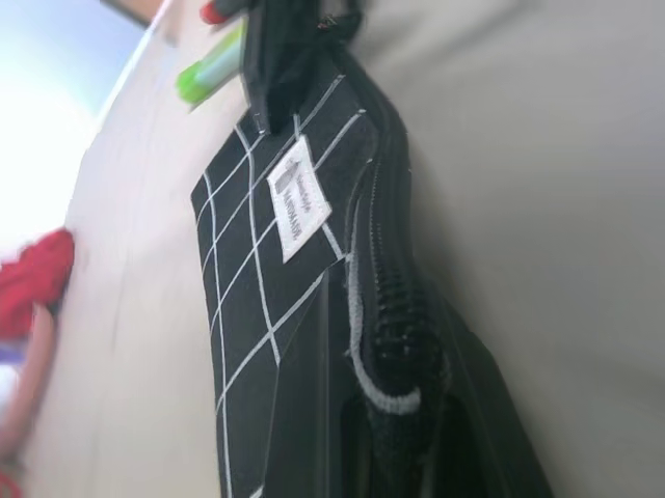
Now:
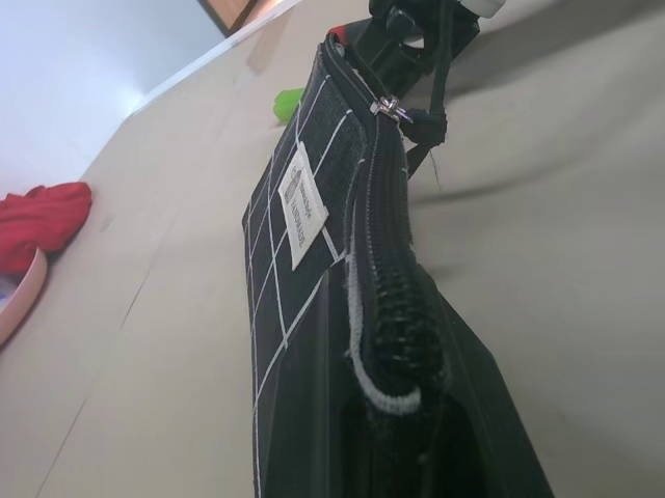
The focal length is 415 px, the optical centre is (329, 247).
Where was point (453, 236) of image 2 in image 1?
hidden
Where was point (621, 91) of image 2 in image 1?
out of view
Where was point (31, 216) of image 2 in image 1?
[20, 276]
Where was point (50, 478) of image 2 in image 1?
out of view
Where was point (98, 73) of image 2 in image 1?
[41, 118]
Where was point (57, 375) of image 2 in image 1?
[78, 412]
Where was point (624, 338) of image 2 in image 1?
[503, 208]
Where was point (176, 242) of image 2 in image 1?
[137, 256]
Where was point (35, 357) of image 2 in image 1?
[61, 402]
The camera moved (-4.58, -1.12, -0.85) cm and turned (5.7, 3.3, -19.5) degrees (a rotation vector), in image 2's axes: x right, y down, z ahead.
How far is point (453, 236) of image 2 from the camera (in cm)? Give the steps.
Match in image 1: hidden, so can't triangulate
Depth by eye ≈ 16.7 cm
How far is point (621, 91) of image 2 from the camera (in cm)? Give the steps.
Match in image 1: out of view, so can't triangulate
Depth by eye ≈ 16.6 cm
